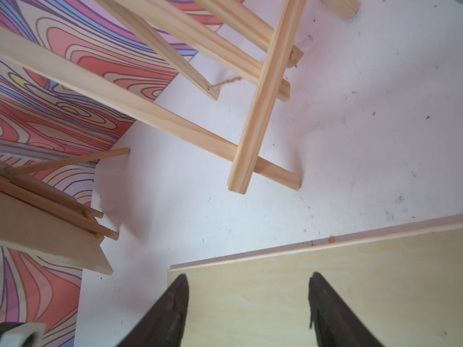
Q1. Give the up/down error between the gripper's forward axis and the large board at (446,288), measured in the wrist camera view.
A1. 1.5 in down

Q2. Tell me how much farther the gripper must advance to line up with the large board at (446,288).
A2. 1.0 in

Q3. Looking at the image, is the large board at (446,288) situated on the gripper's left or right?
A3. right

